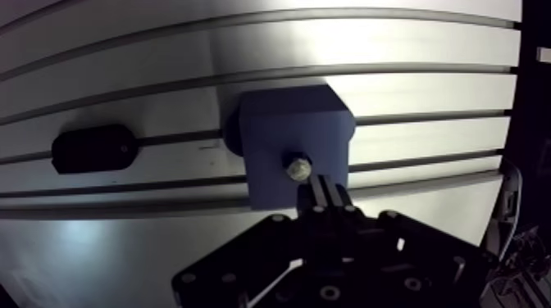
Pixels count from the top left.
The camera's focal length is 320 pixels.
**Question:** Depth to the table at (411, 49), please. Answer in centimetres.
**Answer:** 24.9

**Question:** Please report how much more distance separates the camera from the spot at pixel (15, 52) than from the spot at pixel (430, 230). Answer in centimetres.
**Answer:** 12.1

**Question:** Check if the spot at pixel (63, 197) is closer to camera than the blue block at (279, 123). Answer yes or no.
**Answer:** No

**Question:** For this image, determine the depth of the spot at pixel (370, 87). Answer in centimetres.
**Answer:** 26.6

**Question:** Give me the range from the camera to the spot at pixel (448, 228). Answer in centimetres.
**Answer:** 33.2

